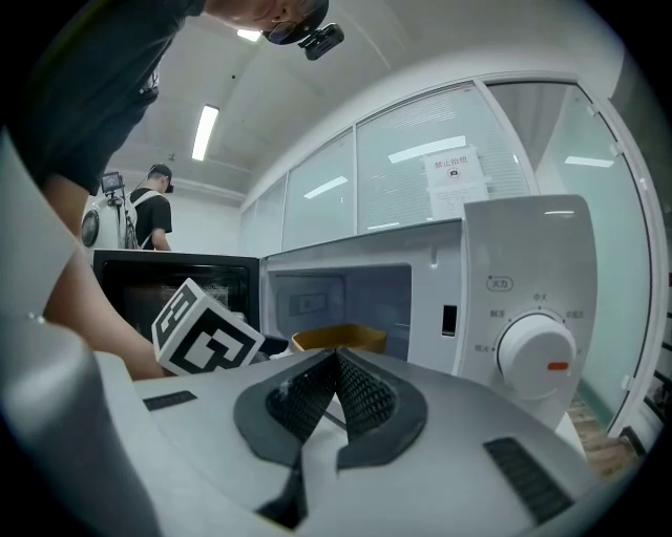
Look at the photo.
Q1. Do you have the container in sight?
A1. Yes

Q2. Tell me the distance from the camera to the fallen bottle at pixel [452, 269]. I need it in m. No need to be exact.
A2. No fallen bottle in this image

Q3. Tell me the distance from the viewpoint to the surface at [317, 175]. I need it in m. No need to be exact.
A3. 1.4 metres

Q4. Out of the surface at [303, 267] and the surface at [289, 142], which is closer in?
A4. The surface at [303, 267]

